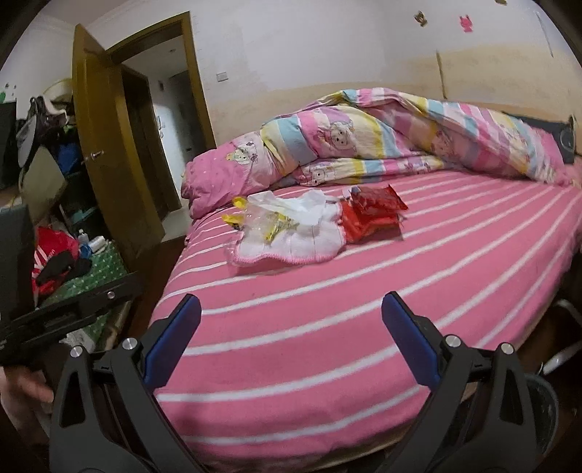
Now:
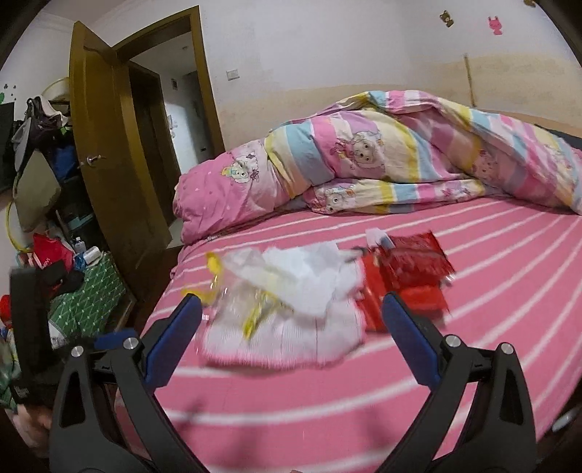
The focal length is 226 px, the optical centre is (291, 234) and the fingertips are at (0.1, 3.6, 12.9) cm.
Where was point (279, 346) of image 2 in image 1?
[289, 250]
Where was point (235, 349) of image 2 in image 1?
[260, 252]
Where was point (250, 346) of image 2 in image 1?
[270, 248]
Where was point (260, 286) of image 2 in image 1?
[274, 212]
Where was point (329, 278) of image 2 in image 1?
[318, 210]
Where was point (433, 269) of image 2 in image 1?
[390, 205]
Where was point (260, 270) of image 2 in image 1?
[272, 205]
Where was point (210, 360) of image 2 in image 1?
[241, 265]
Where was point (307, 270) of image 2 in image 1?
[302, 208]
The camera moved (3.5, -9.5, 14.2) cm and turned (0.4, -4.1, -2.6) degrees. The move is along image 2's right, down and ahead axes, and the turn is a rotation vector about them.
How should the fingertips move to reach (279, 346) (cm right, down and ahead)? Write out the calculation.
Match in image 1: (289, 250)
Lens distortion: too large to triangulate
Estimated depth: about 22.7 cm
Right of the camera: about -1.4 cm
Down from the camera: about 12.4 cm
From the fingertips = (right, down, depth) - fingertips = (-1.4, 12.4, 22.7) - (0.1, 3.6, 12.9) = (-1.5, 8.8, 9.8) cm
Would closing now pinch that exact spot? no
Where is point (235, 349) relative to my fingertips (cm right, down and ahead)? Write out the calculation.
Match in image 1: (260, 252)
Lens distortion: too large to triangulate
Estimated depth: about 21.7 cm
Right of the camera: about -6.1 cm
Down from the camera: about 12.6 cm
From the fingertips = (right, down, depth) - fingertips = (-6.1, 12.6, 21.7) - (0.1, 3.6, 12.9) = (-6.2, 9.0, 8.8) cm
Would closing now pinch that exact spot? no
